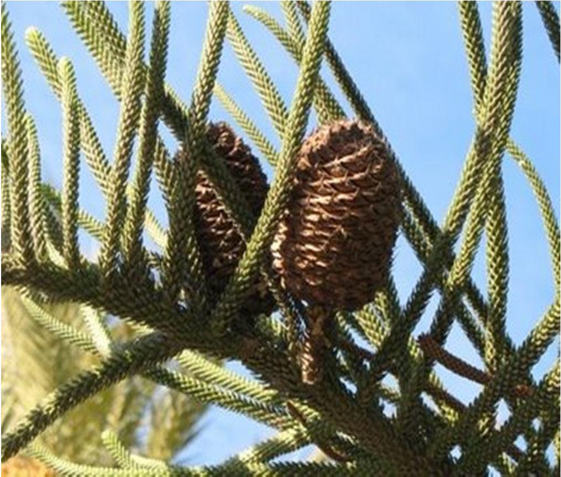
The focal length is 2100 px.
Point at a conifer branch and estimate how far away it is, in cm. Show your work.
Location: (70, 164)
Opposite edges: (65, 58), (72, 266)
Span in pixels = sqrt((72 - 65)^2 + (266 - 58)^2) = 208 px
True span: about 11.7 cm
Distance from the camera = focal length * true span / span in pixels = 2100 * 11.7 / 208 = 118.1 cm
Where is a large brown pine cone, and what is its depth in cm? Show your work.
Location: (218, 218)
Opposite edges: (225, 123), (245, 308)
Span in pixels = sqrt((245 - 225)^2 + (308 - 123)^2) = 186 px
True span: about 10.6 cm
Distance from the camera = focal length * true span / span in pixels = 2100 * 10.6 / 186 = 119.7 cm
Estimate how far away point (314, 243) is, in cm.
114.8
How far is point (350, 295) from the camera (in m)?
1.16
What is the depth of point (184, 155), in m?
1.17
